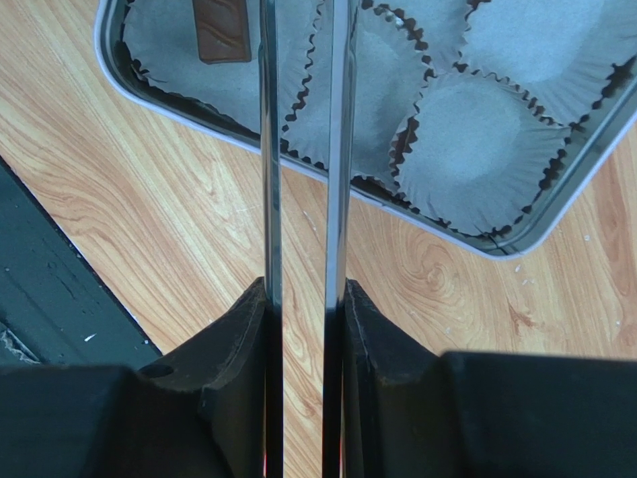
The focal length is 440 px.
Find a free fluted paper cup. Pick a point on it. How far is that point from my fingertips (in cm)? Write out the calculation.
Where the fingertips would meet: pixel (301, 287), depth ≈ 14.9 cm
Free fluted paper cup: pixel (549, 42), depth ≈ 17.4 cm
Forward = object depth - fingertip depth = 17.4 - 14.9 = 2.5 cm
Right of the fingertips ≈ 10.0 cm
Down from the fingertips ≈ -9.6 cm
Total distance = √(forward² + right² + down²) = √(2.5² + 10.0² + (-9.6)²) = 14.1 cm
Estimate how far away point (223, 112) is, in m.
0.167
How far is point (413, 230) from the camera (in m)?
0.233
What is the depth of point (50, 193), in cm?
21.6
